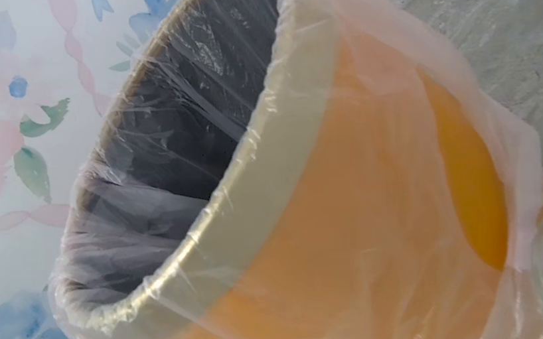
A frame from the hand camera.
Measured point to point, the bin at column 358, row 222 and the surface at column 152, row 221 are 187 millimeters apart.
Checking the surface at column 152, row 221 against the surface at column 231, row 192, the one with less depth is the surface at column 231, row 192.
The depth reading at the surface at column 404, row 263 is 208 millimeters.
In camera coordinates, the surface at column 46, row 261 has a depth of 650 millimeters.
